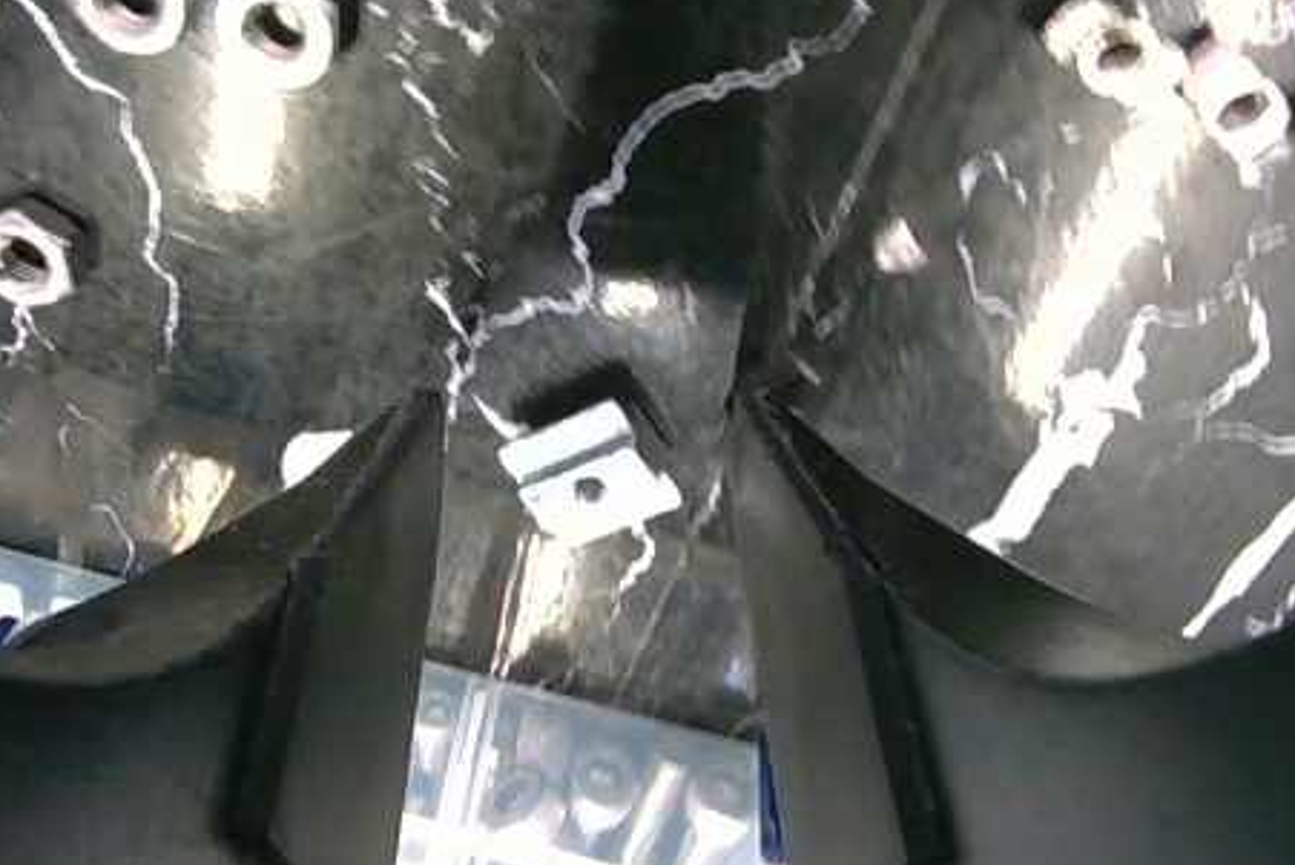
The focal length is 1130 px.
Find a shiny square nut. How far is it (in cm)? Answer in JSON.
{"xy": [1239, 107], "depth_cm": 12.8}
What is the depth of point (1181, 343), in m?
0.146
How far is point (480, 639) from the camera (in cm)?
18.5
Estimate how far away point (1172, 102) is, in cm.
13.0
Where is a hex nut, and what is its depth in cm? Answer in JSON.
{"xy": [27, 251], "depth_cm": 15.4}
